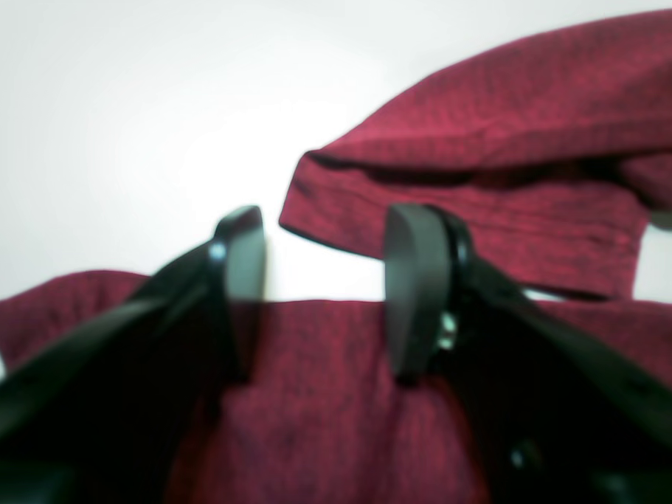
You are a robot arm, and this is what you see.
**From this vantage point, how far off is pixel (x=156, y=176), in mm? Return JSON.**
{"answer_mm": 138}

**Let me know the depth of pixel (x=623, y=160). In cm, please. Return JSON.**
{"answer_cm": 13.2}

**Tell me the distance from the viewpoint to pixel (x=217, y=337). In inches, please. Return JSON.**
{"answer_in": 3.6}

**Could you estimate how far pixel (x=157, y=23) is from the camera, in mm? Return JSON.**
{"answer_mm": 157}

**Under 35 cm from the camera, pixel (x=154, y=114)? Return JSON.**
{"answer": true}

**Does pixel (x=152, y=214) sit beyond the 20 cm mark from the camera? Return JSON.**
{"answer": false}

